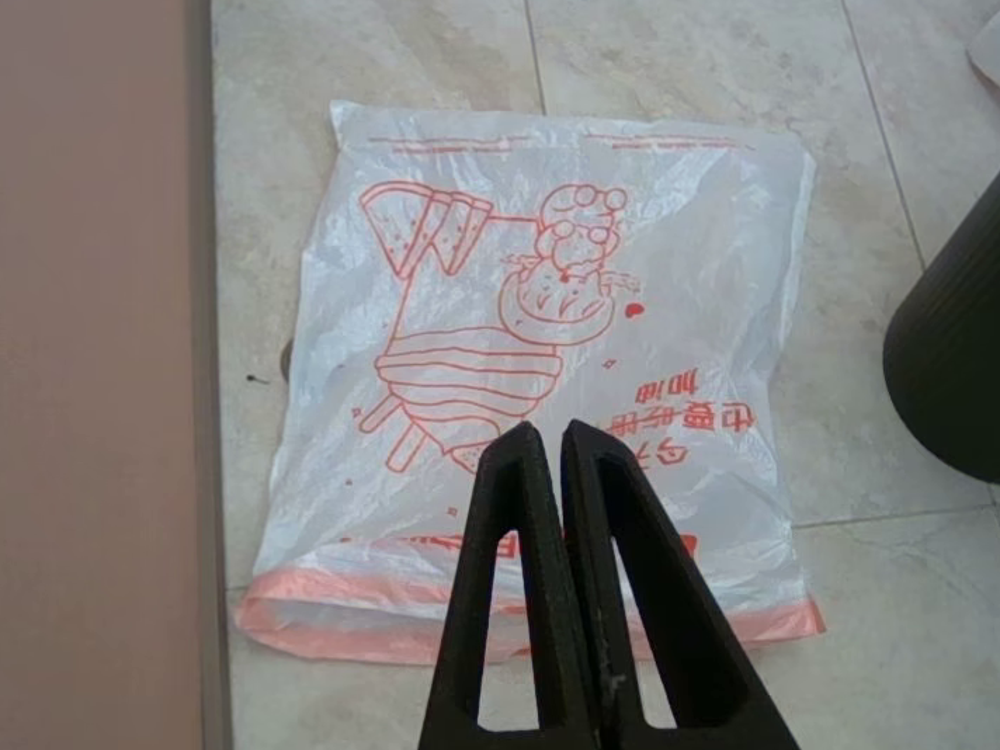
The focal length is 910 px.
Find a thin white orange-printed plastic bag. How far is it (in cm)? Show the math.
Location: (549, 259)
Edges: (290, 377), (768, 405)
Apparent size = √((768 − 290)² + (405 − 377)²) = 479 px
Physical size ≈ 35.7 cm
Depth = focal length × physical size ÷ apparent size = 910 × 35.7 ÷ 479 = 67.8 cm
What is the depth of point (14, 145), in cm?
42.8
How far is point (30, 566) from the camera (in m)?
0.401
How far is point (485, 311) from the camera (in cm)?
73.2
